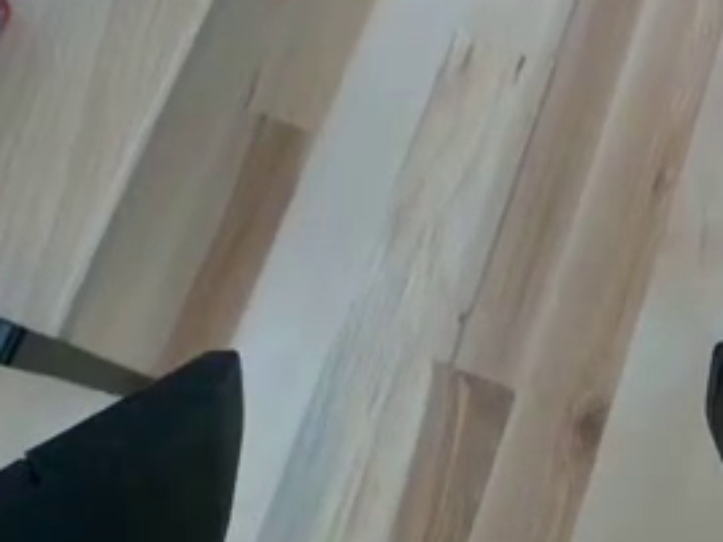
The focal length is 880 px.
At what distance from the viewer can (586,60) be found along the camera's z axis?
0.44 meters

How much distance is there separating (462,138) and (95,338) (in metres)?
0.20

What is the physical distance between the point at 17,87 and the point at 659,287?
297mm

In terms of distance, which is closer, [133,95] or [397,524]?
[133,95]

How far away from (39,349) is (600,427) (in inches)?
10.23

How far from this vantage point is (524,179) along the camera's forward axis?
428 mm

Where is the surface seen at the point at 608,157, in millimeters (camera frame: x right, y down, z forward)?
(124, -57, 431)

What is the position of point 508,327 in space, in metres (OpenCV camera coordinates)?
(0.070, 0.027, 0.412)

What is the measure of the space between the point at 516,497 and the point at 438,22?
0.24 m

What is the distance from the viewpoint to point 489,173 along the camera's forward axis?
428 mm

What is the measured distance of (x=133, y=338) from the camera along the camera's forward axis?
409mm

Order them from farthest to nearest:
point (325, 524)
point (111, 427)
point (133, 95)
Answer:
1. point (325, 524)
2. point (133, 95)
3. point (111, 427)

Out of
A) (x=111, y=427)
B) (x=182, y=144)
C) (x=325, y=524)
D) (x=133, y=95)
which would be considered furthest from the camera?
(x=182, y=144)

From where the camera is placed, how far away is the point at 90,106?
0.902ft

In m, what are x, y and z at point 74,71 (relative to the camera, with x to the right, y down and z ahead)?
(-0.091, -0.063, 0.277)

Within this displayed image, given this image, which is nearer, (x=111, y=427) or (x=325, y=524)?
(x=111, y=427)

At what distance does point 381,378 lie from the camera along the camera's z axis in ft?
1.33

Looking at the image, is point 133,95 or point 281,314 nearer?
point 133,95

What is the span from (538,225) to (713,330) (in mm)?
98

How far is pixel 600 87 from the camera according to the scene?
1.438 ft

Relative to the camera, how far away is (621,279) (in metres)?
0.42

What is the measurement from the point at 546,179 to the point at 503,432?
0.410 ft

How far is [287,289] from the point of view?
16.33 inches
